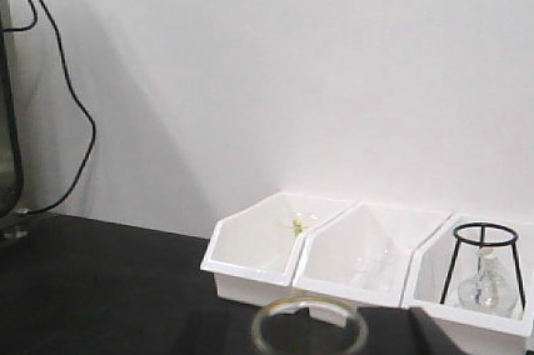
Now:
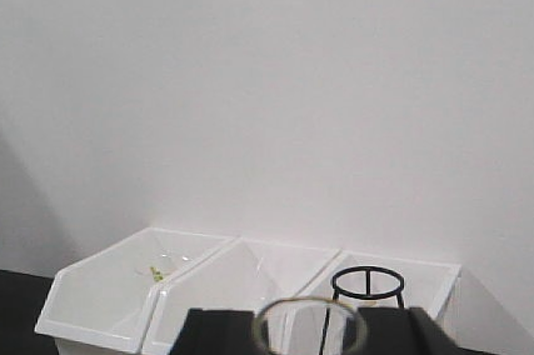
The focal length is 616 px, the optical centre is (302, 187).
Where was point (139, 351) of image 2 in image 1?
[290, 284]
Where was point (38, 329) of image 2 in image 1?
[203, 267]
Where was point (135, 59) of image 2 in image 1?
[277, 47]
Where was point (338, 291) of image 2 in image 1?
[460, 240]
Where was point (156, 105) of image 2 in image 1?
[293, 86]
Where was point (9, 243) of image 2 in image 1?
[155, 204]
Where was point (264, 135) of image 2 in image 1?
[388, 112]
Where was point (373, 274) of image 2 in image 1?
[487, 229]
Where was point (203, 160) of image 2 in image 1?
[332, 134]
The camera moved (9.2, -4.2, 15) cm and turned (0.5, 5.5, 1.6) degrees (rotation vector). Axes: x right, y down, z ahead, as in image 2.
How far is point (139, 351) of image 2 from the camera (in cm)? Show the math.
Same point in image 1: (290, 284)
Lens distortion: small
Without the rotation = (290, 284) rotated by (-0.5, -5.5, -1.6) degrees = (233, 291)
Parallax in x = 233 - 139 = 94 px
Pixels from centre = 233 - 302 = -69 px
Depth = (focal length · move right - pixels from centre · move ahead) / parallax = (616 · 9.2 - (-69) · 15) / 94 = (5667.2 - (-1035)) / 94 = 6702.2 / 94 = 71.3 cm
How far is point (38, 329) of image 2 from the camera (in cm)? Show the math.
Same point in image 1: (203, 267)
Lens distortion: small
Without the rotation = (203, 267) rotated by (-0.5, -5.5, -1.6) degrees = (143, 278)
Parallax in x = 143 - 38 = 105 px
Pixels from centre = 143 - 302 = -159 px
Depth = (focal length · move right - pixels from centre · move ahead) / parallax = (616 · 9.2 - (-159) · 15) / 105 = (5667.2 - (-2385)) / 105 = 8052.2 / 105 = 76.7 cm
